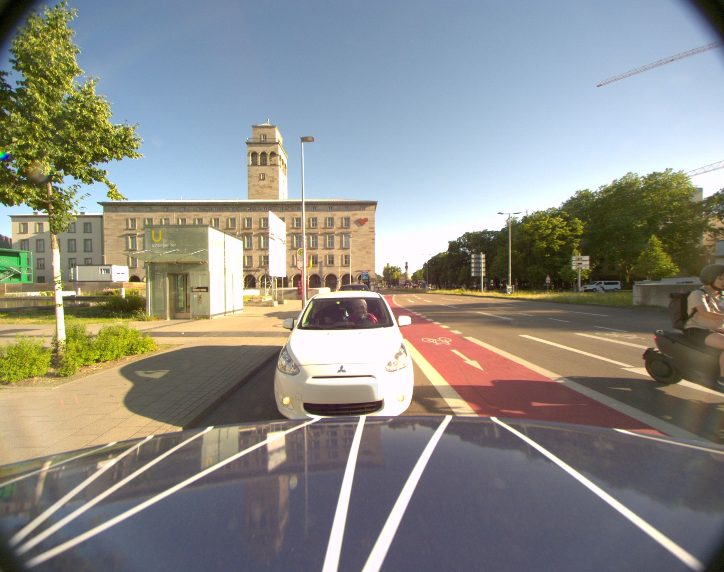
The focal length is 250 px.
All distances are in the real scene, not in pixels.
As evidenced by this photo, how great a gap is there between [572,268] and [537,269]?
2168cm

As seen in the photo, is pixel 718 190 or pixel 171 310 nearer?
pixel 171 310

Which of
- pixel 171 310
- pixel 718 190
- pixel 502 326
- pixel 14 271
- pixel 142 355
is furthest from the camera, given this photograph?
pixel 718 190

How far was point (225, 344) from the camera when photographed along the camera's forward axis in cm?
700

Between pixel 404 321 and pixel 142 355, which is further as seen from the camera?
pixel 404 321

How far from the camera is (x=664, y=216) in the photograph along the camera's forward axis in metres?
53.6

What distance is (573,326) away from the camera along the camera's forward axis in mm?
9061

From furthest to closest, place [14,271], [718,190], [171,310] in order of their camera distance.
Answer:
[718,190]
[14,271]
[171,310]

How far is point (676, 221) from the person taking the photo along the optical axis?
51.4 m

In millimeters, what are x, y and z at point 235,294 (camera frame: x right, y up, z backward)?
(-6960, -332, -13876)

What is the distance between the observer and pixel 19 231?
58.0m

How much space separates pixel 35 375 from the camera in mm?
4086

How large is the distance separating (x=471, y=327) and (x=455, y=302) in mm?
13011

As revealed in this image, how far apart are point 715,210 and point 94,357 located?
284 ft

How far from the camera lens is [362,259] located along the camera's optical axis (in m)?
56.1

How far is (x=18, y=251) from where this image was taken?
4669 cm

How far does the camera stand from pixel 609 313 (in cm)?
1195

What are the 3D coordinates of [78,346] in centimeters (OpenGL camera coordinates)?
(-639, -129, -571)

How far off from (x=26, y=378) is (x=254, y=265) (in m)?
55.3

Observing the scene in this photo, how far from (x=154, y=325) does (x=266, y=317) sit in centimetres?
450

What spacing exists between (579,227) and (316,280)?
55248mm

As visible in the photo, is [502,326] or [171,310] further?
[171,310]

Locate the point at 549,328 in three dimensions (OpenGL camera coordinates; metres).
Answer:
(6.48, -1.38, -8.89)
